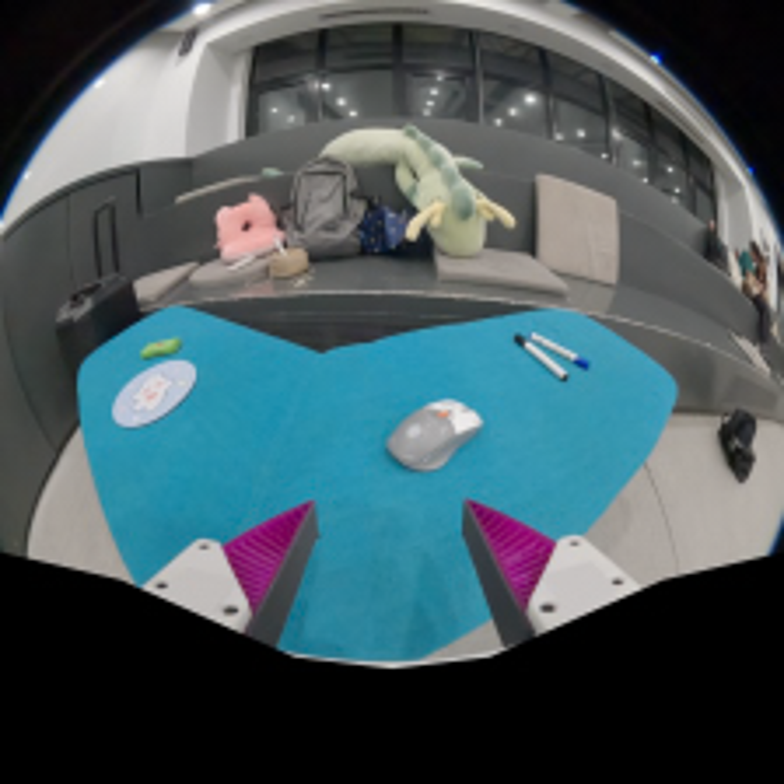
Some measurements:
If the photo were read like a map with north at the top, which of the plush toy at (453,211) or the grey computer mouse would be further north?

the plush toy

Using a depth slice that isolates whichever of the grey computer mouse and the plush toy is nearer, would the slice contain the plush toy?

no

